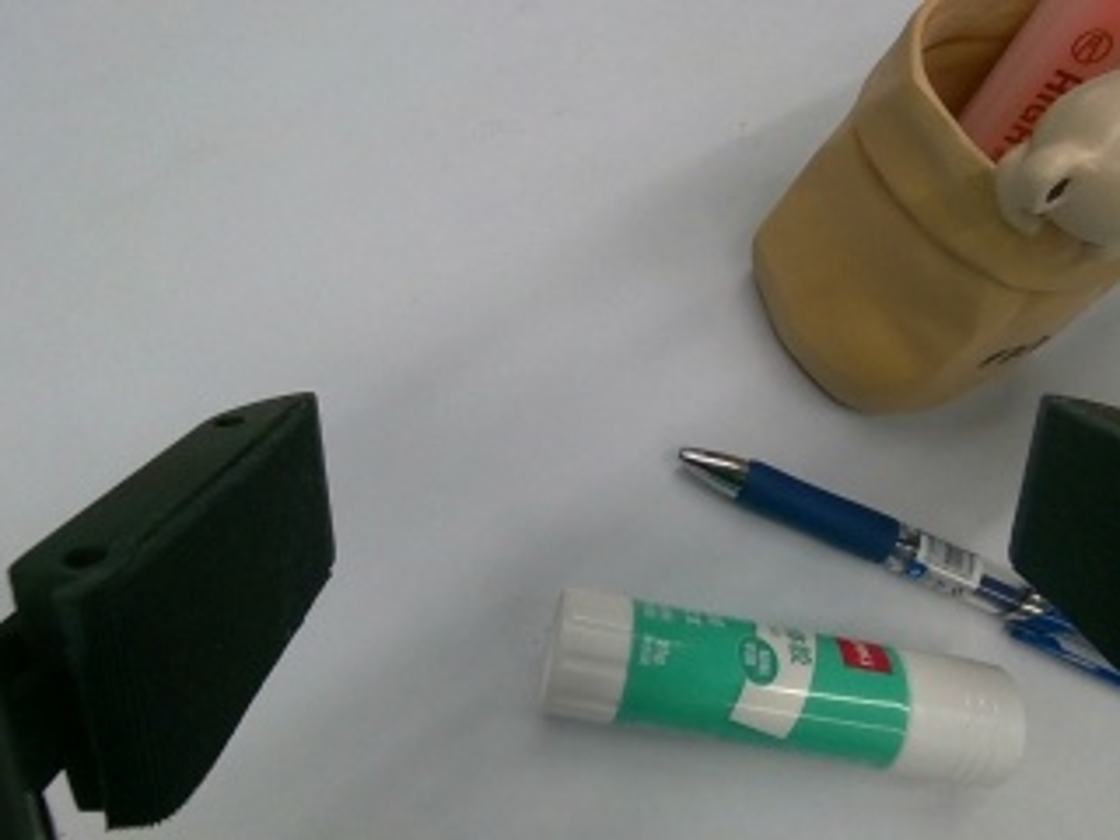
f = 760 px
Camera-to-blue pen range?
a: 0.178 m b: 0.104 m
a
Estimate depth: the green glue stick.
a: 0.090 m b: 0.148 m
b
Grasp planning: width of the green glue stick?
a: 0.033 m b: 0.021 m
b
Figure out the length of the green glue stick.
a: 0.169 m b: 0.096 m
b
